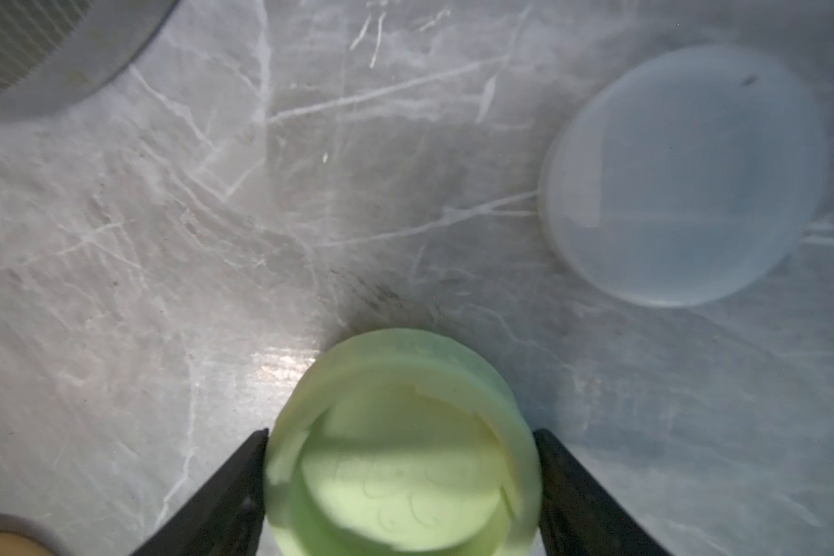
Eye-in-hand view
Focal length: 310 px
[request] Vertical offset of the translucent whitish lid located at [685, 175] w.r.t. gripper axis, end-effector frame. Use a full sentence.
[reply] In the tool frame, the up-or-down offset from the tool line to the translucent whitish lid located at [685, 175] is 0.072 metres up.
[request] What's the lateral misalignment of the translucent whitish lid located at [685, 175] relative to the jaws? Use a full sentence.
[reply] Compared with the fingertips, the translucent whitish lid located at [685, 175] sits off to the side by 0.074 metres to the right.
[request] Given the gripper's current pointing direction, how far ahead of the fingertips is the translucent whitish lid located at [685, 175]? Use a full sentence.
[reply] Measured along the approach axis, the fingertips are short of the translucent whitish lid located at [685, 175] by 0.022 metres.
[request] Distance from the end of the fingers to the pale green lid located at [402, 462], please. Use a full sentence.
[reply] Right now, the pale green lid located at [402, 462] is 0.010 metres from the gripper tips.
